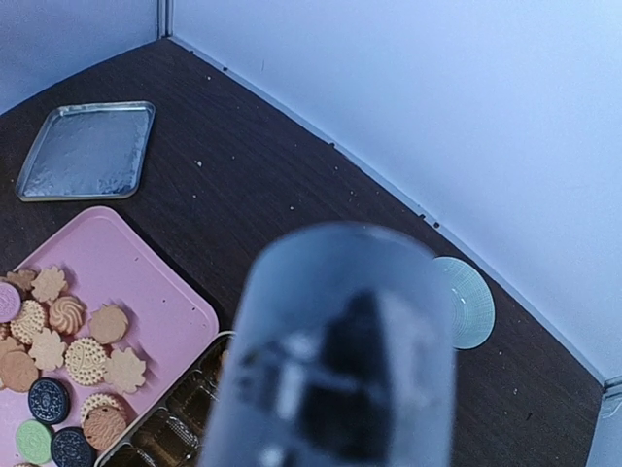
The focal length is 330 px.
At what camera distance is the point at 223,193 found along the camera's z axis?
399 millimetres

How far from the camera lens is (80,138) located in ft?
1.247

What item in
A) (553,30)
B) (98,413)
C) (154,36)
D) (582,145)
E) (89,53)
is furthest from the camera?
(154,36)

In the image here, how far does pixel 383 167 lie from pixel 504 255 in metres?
0.231

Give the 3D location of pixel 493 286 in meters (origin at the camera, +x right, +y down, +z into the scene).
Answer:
(0.261, 0.081, 0.434)

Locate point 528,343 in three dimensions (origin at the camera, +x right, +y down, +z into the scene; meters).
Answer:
(0.311, 0.165, 0.395)

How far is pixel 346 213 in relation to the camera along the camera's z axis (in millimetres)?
433

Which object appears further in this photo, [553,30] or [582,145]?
[582,145]

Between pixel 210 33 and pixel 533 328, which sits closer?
pixel 533 328

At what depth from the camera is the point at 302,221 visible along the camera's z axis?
0.409 metres

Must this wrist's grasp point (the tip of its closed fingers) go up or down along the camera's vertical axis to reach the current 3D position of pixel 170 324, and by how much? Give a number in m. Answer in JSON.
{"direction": "down", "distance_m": 0.037}

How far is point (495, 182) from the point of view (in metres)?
0.392

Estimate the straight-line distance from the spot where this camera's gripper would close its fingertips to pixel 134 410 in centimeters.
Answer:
24.6

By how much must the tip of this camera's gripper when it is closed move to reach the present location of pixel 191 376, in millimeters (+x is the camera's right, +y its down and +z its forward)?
(-102, 63, 146)

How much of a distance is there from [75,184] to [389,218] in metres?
0.426

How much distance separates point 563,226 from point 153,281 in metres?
0.504

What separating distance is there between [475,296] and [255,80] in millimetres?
500

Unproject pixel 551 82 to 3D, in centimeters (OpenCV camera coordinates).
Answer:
(26.0, -16.4, 27.4)

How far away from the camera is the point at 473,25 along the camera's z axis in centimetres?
29.4

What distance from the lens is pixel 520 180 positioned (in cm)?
36.6

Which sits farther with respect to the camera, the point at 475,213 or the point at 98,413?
the point at 475,213

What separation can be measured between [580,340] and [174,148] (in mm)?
712

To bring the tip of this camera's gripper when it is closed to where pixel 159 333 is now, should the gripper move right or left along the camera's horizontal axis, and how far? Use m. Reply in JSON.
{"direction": "left", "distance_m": 0.154}

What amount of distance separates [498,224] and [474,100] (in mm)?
178

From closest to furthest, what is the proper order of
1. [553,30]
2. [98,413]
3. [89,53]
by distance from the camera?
[98,413]
[553,30]
[89,53]

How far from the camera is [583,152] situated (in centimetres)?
28.9

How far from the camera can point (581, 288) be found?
376mm
